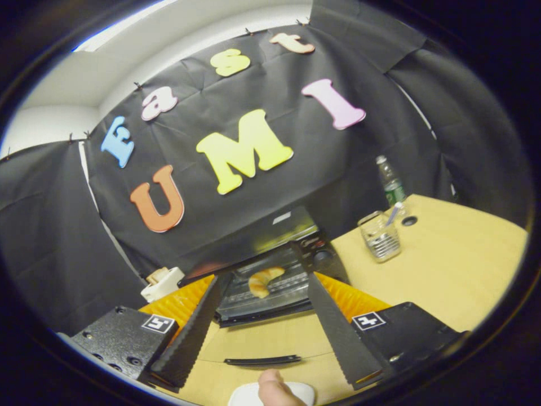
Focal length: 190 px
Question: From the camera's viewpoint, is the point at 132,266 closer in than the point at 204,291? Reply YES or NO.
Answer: NO

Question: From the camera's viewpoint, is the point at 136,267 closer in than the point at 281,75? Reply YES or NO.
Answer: NO

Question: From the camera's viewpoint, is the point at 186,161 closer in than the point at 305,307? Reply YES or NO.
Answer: NO

